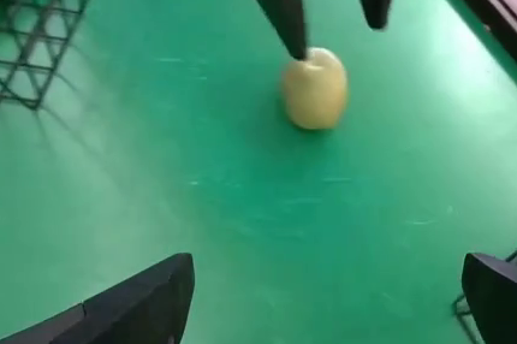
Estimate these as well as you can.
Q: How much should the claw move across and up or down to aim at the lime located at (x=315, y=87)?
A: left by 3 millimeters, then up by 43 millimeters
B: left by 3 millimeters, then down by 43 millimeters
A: A
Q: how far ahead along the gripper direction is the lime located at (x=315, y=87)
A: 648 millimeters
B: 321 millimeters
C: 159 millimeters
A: C
